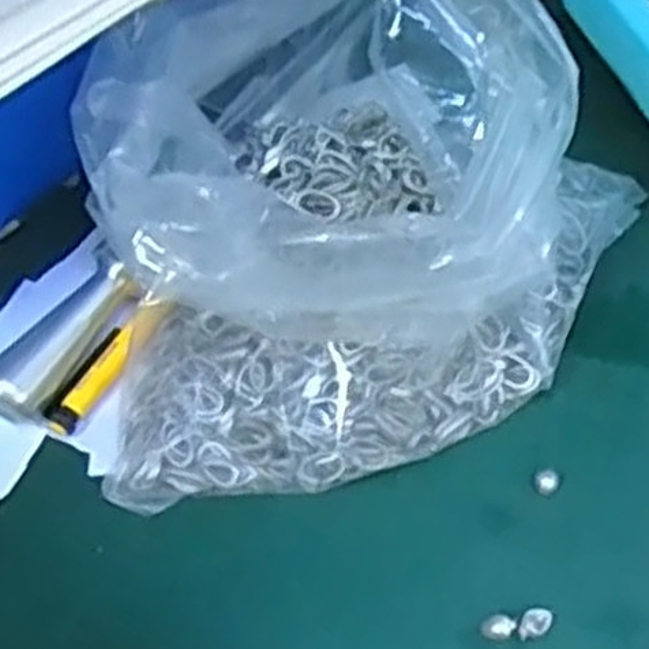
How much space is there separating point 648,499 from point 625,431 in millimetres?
24

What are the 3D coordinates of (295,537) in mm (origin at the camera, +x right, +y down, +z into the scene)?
(-9, 67, 325)

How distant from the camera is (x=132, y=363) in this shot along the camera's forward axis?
353mm

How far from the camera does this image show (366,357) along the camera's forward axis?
0.329 meters

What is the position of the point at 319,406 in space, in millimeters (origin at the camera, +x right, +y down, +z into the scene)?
(-1, 26, 329)

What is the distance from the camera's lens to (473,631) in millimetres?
301

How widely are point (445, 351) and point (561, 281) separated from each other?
0.053 meters

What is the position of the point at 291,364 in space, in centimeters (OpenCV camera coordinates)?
(-1.0, 1.3, 33.1)

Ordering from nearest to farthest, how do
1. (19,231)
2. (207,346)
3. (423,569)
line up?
(423,569), (207,346), (19,231)

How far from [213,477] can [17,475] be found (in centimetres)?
6.6

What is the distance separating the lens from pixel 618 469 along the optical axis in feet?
1.065

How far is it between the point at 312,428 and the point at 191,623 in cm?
6.9

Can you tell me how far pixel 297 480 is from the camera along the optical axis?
329 mm

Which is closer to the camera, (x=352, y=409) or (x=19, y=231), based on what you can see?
(x=352, y=409)

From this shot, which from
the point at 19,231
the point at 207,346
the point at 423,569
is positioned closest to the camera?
the point at 423,569

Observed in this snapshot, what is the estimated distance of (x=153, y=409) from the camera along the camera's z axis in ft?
1.109

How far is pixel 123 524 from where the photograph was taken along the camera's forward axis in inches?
13.06

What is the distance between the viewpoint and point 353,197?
0.335 meters

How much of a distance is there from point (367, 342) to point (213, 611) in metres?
0.095

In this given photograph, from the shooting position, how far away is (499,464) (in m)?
0.326

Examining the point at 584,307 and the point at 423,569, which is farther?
the point at 584,307

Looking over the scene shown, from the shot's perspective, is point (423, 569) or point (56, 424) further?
point (56, 424)

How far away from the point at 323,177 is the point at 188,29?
70 mm
